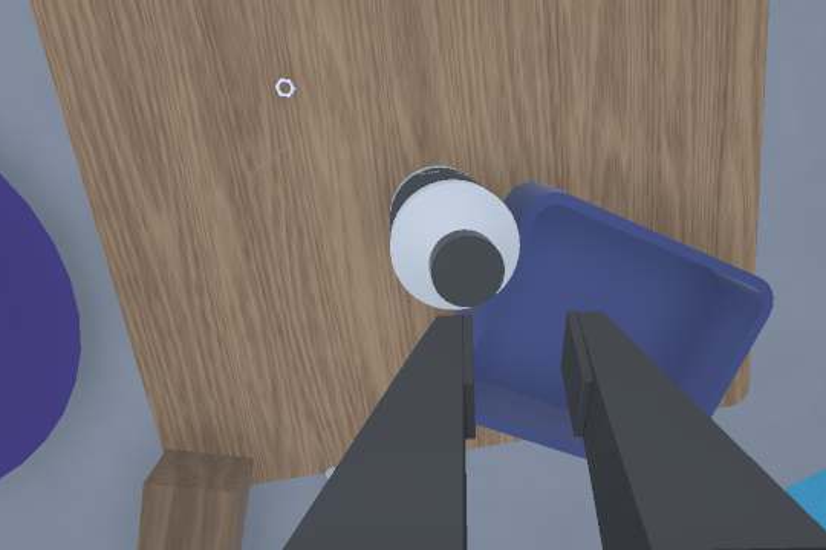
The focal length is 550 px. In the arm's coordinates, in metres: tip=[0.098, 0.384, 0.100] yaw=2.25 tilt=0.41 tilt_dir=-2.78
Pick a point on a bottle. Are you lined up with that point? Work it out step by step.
Bottle: at (459, 248)
Where the gripper would land: (462, 244)
Error right in the picture ≈ -0.001 m
Error up in the picture ≈ -0.002 m
Picture right, in the arm's axes = (cos(yaw), sin(yaw)) = (cos(2.25), sin(2.25)) = (-0.628, 0.778)
Picture up, in the arm's axes = (-sin(yaw), cos(yaw)) = (-0.778, -0.628)
Move = error right × picture right + error up × picture up = -0.001 × (-0.628, 0.778) + (-0.002) × (-0.778, -0.628) = (0.002, 0.000) m
Target = tip + move = (0.098, 0.384) + (0.002, 0.000) = (0.100, 0.384) m
Length of the move = √(0.002² + 0.000²) = 0.002 m
Lined up (within 0.02 m)? 0.002 < 0.02, so yes
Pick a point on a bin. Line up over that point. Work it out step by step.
Bin: at (614, 280)
Where the gripper would land: (462, 244)
Error right in the picture ≈ 0.121 m
Error up in the picture ≈ -0.065 m
Picture right, in the arm's axes = (cos(yaw), sin(yaw)) = (cos(2.25), sin(2.25)) = (-0.628, 0.778)
Picture up, in the arm's axes = (-sin(yaw), cos(yaw)) = (-0.778, -0.628)
Move = error right × picture right + error up × picture up = 0.121 × (-0.628, 0.778) + (-0.065) × (-0.778, -0.628) = (-0.025, 0.135) m
Target = tip + move = (0.098, 0.384) + (-0.025, 0.135) = (0.073, 0.519) m
Length of the move = √((-0.025)² + 0.135²) = 0.137 m
Lined up to begin with (within 0.02 m)? 0.137 ≥ 0.02, so no
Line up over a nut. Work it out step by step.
Nut: at (280, 83)
Where the gripper would land: (462, 244)
Error right in the picture ≈ -0.087 m
Error up in the picture ≈ 0.071 m
Picture right, in the arm's axes = (cos(yaw), sin(yaw)) = (cos(2.25), sin(2.25)) = (-0.628, 0.778)
Picture up, in the arm's axes = (-sin(yaw), cos(yaw)) = (-0.778, -0.628)
Move = error right × picture right + error up × picture up = -0.087 × (-0.628, 0.778) + 0.071 × (-0.778, -0.628) = (-0.001, -0.112) m
Target = tip + move = (0.098, 0.384) + (-0.001, -0.112) = (0.097, 0.272) m
Length of the move = √((-0.001)² + (-0.112)²) = 0.112 m
Lined up to begin with (within 0.02 m)? 0.112 ≥ 0.02, so no
